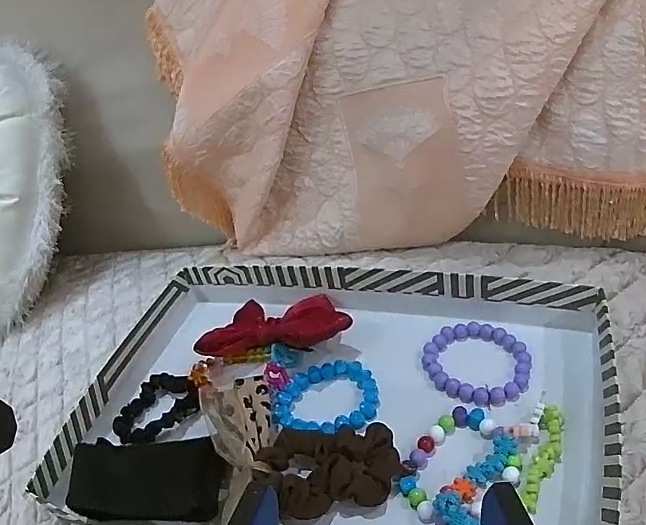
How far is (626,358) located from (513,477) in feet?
0.411

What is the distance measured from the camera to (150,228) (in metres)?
0.589

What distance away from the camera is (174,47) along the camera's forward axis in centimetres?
44.7

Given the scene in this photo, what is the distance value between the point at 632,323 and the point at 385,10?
0.986 ft

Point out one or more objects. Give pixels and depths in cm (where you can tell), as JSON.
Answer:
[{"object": "red bow", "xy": [273, 327], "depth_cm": 33.4}, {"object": "peach fringed throw", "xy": [528, 45], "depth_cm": 30.0}, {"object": "brown scrunchie", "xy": [340, 467], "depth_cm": 23.2}, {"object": "striped-rim white tray", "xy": [609, 387], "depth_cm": 22.5}, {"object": "blue bead bracelet", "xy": [328, 399]}, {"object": "black headband", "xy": [145, 483], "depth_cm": 24.6}]

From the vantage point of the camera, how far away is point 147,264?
1.820ft

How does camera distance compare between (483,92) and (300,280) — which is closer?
(483,92)

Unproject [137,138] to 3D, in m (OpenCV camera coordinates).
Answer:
(-0.211, -0.150, 0.527)

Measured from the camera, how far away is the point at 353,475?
229 mm

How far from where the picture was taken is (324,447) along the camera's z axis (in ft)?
0.811

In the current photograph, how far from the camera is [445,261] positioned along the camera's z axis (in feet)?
1.332

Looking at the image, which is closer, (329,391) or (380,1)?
(329,391)

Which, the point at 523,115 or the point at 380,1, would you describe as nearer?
the point at 523,115

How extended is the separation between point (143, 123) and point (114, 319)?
219mm

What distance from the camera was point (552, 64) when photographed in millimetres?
296

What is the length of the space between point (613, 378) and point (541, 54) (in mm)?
221

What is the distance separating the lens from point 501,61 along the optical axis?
31.5 centimetres

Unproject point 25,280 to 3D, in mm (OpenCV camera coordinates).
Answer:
(-324, 2, 468)
